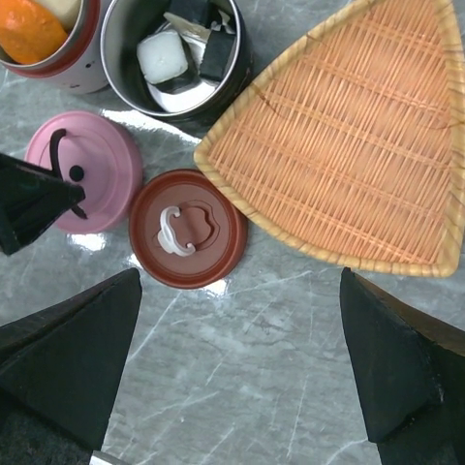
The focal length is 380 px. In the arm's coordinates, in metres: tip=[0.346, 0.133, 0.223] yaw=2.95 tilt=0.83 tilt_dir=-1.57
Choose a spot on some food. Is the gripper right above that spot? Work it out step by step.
Food: pixel (26, 29)
Going straight down, the gripper lands at: (292, 237)
Gap right in the image ≈ -0.194 m
Gap up in the image ≈ 0.162 m
Image right, in the arm's axes = (cos(yaw), sin(yaw)) = (cos(2.95), sin(2.95)) = (-0.982, 0.190)
Image up, in the arm's axes = (-sin(yaw), cos(yaw)) = (-0.190, -0.982)
Move = gap right × image right + gap up × image up = -0.194 × (-0.982, 0.190) + 0.162 × (-0.190, -0.982) = (0.160, -0.196) m
Target = tip + move = (0.346, 0.133) + (0.160, -0.196) = (0.506, -0.063) m
Distance to move = √(0.160² + (-0.196)²) = 0.253 m
Lined up (within 0.02 m)? 0.253 ≥ 0.02, so no
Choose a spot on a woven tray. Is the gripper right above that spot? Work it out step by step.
Woven tray: pixel (350, 146)
Going straight down, the gripper lands at: (292, 237)
Gap right in the image ≈ 0.049 m
Gap up in the image ≈ 0.079 m
Image right, in the arm's axes = (cos(yaw), sin(yaw)) = (cos(2.95), sin(2.95)) = (-0.982, 0.190)
Image up, in the arm's axes = (-sin(yaw), cos(yaw)) = (-0.190, -0.982)
Move = gap right × image right + gap up × image up = 0.049 × (-0.982, 0.190) + 0.079 × (-0.190, -0.982) = (-0.063, -0.068) m
Target = tip + move = (0.346, 0.133) + (-0.063, -0.068) = (0.283, 0.065) m
Distance to move = √((-0.063)² + (-0.068)²) = 0.093 m
Lined up (within 0.02 m)? 0.093 ≥ 0.02, so no
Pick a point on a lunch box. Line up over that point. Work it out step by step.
Lunch box: pixel (128, 45)
Going straight down, the gripper lands at: (292, 237)
Gap right in the image ≈ -0.144 m
Gap up in the image ≈ 0.171 m
Image right, in the arm's axes = (cos(yaw), sin(yaw)) = (cos(2.95), sin(2.95)) = (-0.982, 0.190)
Image up, in the arm's axes = (-sin(yaw), cos(yaw)) = (-0.190, -0.982)
Move = gap right × image right + gap up × image up = -0.144 × (-0.982, 0.190) + 0.171 × (-0.190, -0.982) = (0.109, -0.195) m
Target = tip + move = (0.346, 0.133) + (0.109, -0.195) = (0.455, -0.062) m
Distance to move = √(0.109² + (-0.195)²) = 0.223 m
Lined up to begin with (within 0.02 m)? 0.223 ≥ 0.02, so no
